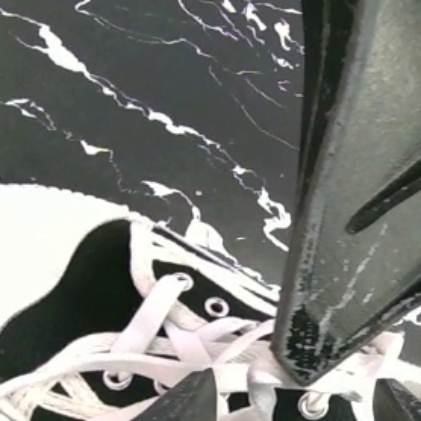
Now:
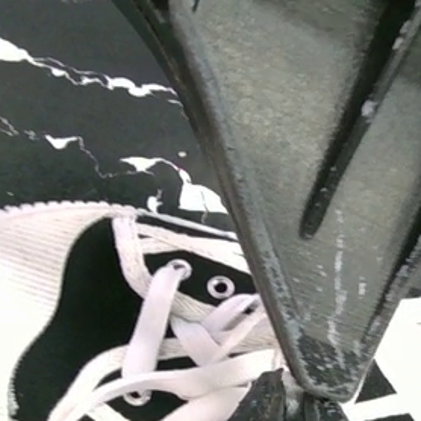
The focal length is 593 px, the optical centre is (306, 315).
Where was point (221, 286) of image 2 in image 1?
[218, 307]
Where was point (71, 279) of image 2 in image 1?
[78, 263]
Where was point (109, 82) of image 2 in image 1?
[150, 114]
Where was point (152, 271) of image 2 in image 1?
[157, 276]
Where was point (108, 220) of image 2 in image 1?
[126, 222]
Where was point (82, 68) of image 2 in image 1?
[130, 95]
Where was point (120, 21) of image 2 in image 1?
[174, 68]
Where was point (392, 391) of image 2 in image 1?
out of view
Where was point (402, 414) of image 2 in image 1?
out of view
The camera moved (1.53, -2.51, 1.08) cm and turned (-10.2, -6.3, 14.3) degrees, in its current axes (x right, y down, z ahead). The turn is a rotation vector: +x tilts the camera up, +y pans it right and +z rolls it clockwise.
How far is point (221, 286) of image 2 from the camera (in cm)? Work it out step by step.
Same point in image 1: (218, 307)
Lens distortion: small
With the camera's turn undone = (218, 307) rotated by (10.2, 6.3, -14.3) degrees = (270, 216)
Parallax in y = 216 − 286 = -70 px
Pixels from centre = 216 − 315 = -99 px
Depth = (focal length × move down − pixels from centre × move ahead) / parallax = (593 × (-2.51) − (-99) × 1.08) / (-70) = (-1488.43 − (-106.92)) / (-70) = -1381.51 / (-70) = 19.7 cm
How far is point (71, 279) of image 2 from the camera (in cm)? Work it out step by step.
Same point in image 1: (78, 263)
Lens distortion: small
With the camera's turn undone = (78, 263) rotated by (10.2, 6.3, -14.3) degrees = (127, 209)
Parallax in y = 209 − 279 = -70 px
Pixels from centre = 209 − 315 = -106 px
Depth = (focal length × move down − pixels from centre × move ahead) / parallax = (593 × (-2.51) − (-106) × 1.08) / (-70) = (-1488.43 − (-114.48)) / (-70) = -1373.95 / (-70) = 19.6 cm
